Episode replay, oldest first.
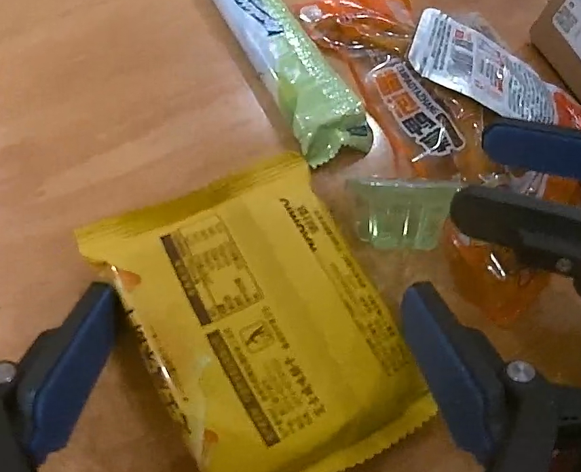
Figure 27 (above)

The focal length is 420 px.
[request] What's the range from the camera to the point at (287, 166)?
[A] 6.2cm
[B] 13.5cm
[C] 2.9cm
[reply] [B]
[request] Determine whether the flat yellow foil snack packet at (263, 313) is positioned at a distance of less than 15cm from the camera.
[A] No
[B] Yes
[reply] [B]
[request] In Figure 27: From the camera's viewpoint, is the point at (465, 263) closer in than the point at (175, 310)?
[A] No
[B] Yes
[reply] [A]
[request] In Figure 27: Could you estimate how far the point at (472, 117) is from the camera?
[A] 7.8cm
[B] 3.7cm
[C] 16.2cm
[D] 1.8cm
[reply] [C]
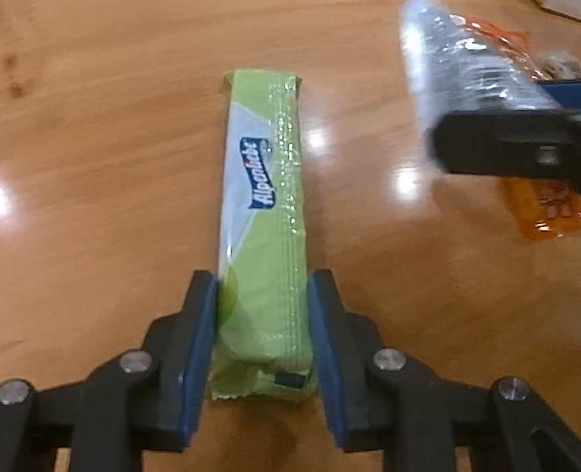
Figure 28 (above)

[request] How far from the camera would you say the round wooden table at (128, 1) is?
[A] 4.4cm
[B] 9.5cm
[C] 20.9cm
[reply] [C]
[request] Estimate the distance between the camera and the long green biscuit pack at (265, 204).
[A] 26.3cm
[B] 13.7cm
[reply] [B]
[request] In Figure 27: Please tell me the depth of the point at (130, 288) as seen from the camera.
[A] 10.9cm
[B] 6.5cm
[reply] [A]
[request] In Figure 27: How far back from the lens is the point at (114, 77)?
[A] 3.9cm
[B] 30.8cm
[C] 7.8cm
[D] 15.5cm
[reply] [D]
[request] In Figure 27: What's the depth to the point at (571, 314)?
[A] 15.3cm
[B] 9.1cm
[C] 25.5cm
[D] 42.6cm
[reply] [A]
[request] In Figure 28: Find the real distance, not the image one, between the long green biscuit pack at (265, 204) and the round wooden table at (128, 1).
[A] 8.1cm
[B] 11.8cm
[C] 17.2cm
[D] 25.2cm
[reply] [C]
